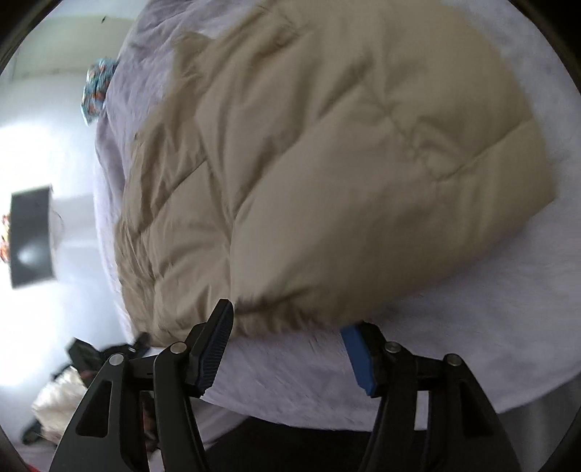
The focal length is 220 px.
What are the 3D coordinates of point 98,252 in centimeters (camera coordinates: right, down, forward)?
(-136.5, 3.7, 120.4)

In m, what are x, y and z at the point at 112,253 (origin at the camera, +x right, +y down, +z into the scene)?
(-0.636, 0.023, 0.638)

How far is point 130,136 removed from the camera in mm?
424

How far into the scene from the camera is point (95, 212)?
0.760 m

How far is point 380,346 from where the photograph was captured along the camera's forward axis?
7.6cm

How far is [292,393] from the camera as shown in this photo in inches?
7.02

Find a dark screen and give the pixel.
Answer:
(30, 236)

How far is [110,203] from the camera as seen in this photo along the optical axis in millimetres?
564

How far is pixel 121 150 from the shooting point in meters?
0.480

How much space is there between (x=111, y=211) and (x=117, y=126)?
287 millimetres

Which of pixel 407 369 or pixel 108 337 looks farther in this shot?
pixel 108 337

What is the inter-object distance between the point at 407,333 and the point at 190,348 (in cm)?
11.9

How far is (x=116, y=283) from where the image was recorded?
25.77 inches

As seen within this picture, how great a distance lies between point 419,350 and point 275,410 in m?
0.173

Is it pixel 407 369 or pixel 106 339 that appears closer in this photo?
pixel 407 369

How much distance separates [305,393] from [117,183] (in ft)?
2.167

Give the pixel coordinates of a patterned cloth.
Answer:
(97, 83)

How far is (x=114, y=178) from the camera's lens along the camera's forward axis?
48.7 centimetres
